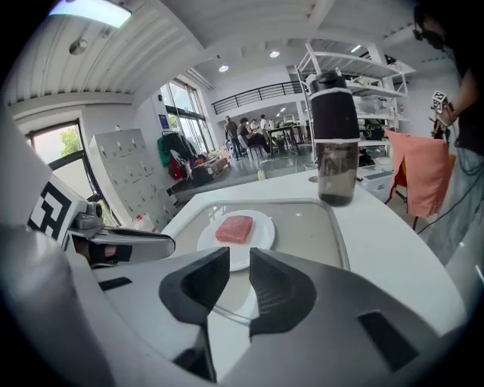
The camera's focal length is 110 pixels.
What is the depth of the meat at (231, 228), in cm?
21.3
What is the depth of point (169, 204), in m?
2.050
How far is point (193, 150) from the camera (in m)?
3.180
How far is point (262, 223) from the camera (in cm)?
22.4
